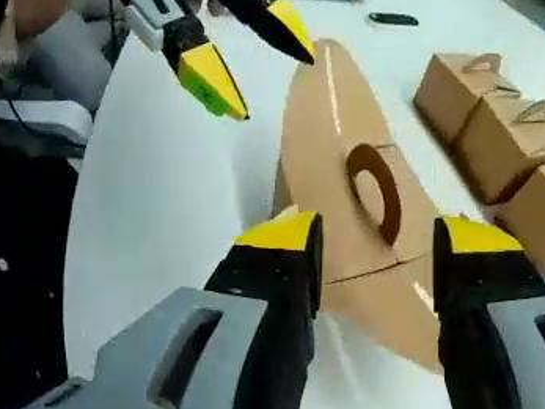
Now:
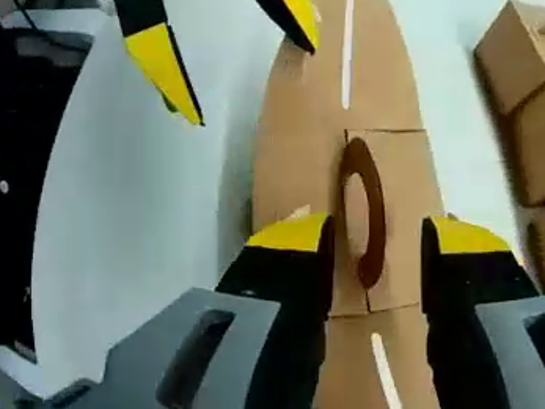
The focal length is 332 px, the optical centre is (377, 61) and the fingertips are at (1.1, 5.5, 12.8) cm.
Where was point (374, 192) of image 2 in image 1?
[385, 177]
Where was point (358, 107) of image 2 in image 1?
[348, 133]
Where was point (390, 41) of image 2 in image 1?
[360, 86]
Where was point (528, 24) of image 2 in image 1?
[452, 67]
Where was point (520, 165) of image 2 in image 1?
[473, 175]
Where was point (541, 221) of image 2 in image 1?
[503, 208]
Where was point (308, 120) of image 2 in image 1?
[315, 140]
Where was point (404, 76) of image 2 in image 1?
[375, 109]
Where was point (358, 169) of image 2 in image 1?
[366, 166]
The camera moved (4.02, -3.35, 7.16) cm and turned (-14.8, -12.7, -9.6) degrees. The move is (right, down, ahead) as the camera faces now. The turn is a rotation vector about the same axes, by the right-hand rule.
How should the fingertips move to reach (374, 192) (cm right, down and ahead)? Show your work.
Match in image 1: (385, 177)
Lens distortion: small
Without the rotation = (385, 177) rotated by (14.8, 12.7, 9.6) degrees = (446, 94)
Shift in y = 94 - 192 = -98 px
Pixels from centre = 94 - 61 = 33 px
Depth = (focal length * move down - pixels from centre * move ahead) / shift = (332 * (-3.35) - 33 * 7.16) / (-98) = (-1112.2 - 236.28) / (-98) = -1348.48 / (-98) = 13.8 cm
Right of the camera ~ -0.1 cm
Down from the camera ~ 5.8 cm
Offset = (right, down, depth) - fingertips = (-0.1, 5.8, 13.8) - (1.1, 5.5, 12.8) = (-1.2, 0.3, 1.0) cm
Would closing now pinch that exact spot? maybe
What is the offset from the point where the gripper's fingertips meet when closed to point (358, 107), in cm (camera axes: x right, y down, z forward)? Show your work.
Match in image 1: (348, 133)
Lens distortion: small
Without the rotation = (348, 133) rotated by (14.8, 12.7, 9.6) degrees = (418, 47)
Shift in x = 418 - 358 = 60 px
Pixels from centre = 418 - 377 = 41 px
Depth = (focal length * move right - pixels from centre * move ahead) / shift = (332 * 4.02 - 41 * 7.16) / 60 = (1334.64 - 293.56) / 60 = 1041.08 / 60 = 17.4 cm
Right of the camera = (x - centre x) * depth / focal length = (358 - 377) * 17.4 / 332 = -1.0 cm
Down from the camera = (y - centre y) * depth / focal length = (107 - 61) * 17.4 / 332 = 2.4 cm
Offset = (right, down, depth) - fingertips = (-1.0, 2.4, 17.4) - (1.1, 5.5, 12.8) = (-2.1, -3.1, 4.6) cm
Would closing now pinch that exact spot? no
